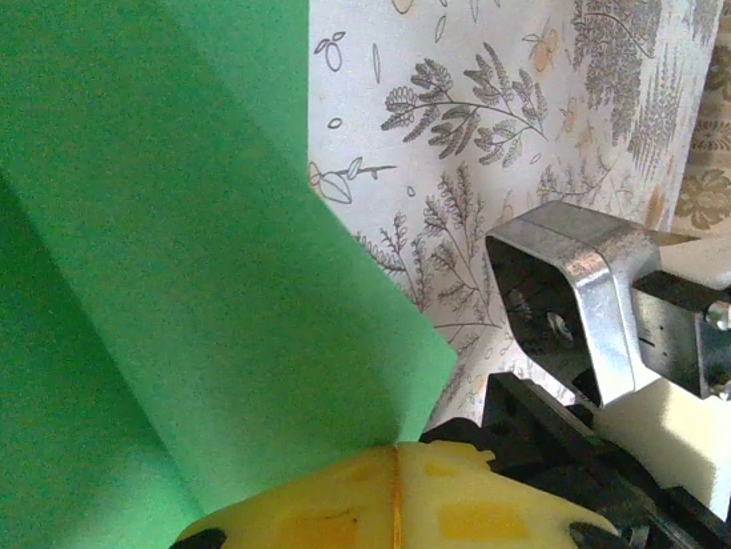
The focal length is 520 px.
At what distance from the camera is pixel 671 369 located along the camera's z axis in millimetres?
106

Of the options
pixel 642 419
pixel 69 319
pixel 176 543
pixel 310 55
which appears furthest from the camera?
pixel 642 419

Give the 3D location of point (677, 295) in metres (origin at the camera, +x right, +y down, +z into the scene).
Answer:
(0.061, 0.004, 0.099)

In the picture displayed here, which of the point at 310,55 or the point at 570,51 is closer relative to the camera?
the point at 310,55

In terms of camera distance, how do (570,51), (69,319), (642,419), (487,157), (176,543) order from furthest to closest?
(570,51)
(487,157)
(642,419)
(69,319)
(176,543)

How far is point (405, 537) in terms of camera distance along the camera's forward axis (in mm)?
62

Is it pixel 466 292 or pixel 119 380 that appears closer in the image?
pixel 119 380

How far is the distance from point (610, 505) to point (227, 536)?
96 millimetres

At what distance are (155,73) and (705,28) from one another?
1.726ft

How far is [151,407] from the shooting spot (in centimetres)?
9.3

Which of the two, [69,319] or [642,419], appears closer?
[69,319]

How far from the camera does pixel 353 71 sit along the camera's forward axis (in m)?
0.115

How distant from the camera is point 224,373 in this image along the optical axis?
0.091m

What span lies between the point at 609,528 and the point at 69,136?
8.7 cm

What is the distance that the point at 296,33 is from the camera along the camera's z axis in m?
0.101

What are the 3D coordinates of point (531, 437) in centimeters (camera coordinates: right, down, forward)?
(5.0, 4.9, 15.2)

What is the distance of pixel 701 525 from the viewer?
4.53 inches

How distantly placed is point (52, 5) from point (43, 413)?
0.193 ft

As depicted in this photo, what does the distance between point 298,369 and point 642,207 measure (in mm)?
389

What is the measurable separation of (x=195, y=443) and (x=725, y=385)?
0.104m

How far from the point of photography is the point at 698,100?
1.624 ft

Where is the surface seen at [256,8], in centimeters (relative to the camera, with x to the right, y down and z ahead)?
(-1.9, -4.7, 9.2)

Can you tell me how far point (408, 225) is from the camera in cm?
14.6
